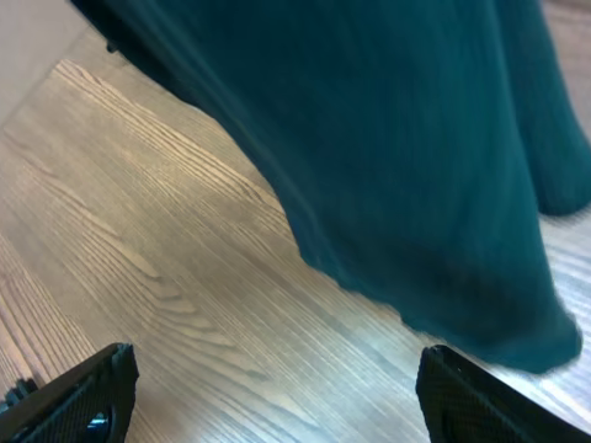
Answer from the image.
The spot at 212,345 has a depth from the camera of 44.4 cm.
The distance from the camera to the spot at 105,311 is 49.5 cm.
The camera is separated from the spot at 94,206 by 55.7 cm.
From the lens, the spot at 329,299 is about 42.8 cm away.
